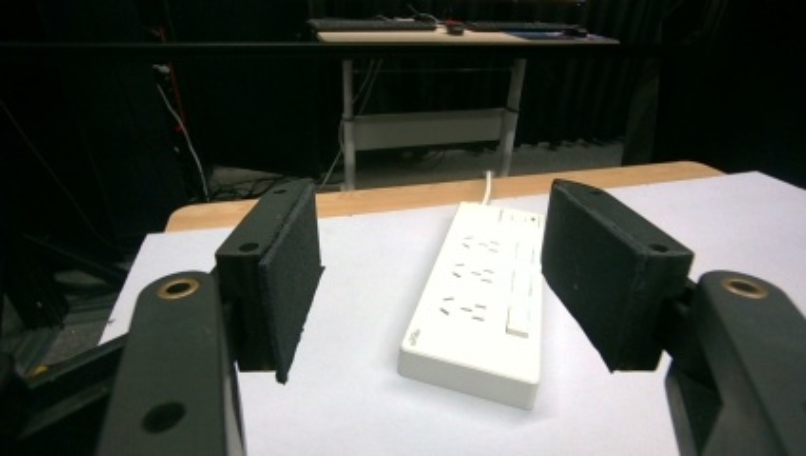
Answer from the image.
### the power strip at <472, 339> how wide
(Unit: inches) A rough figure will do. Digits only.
3

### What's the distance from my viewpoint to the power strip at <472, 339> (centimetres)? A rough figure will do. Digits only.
27

